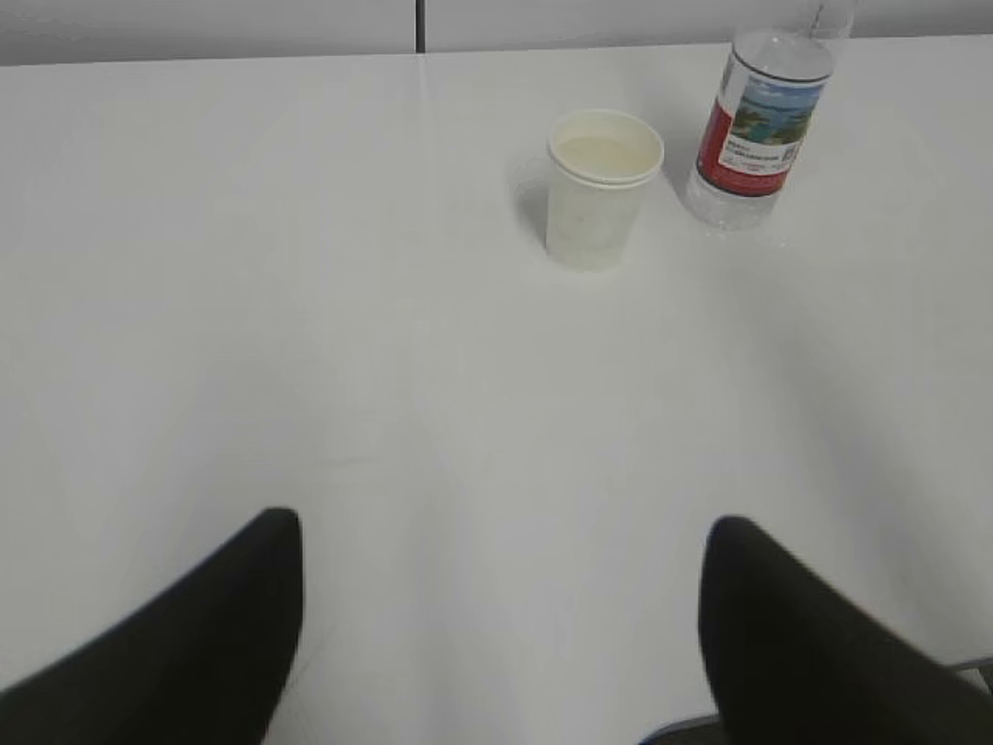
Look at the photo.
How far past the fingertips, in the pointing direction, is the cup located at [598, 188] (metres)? 0.349
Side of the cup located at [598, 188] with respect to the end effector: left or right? right
